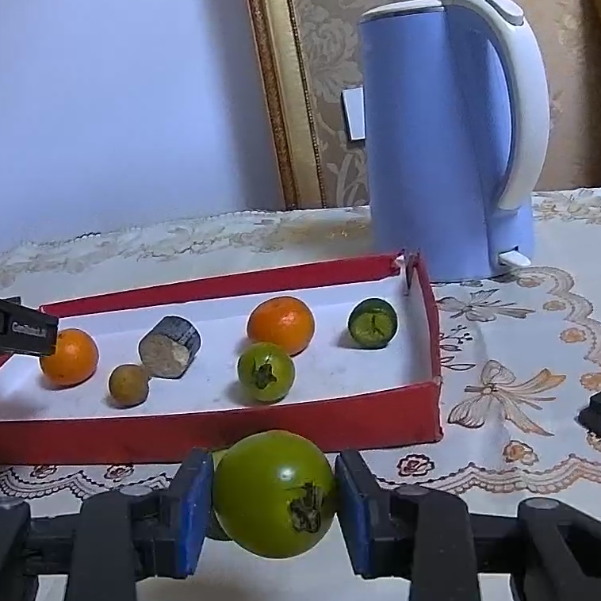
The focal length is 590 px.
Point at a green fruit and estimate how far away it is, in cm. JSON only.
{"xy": [277, 492], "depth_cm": 12.8}
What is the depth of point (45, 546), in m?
0.08
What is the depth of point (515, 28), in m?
0.35
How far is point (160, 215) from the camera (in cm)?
114.2
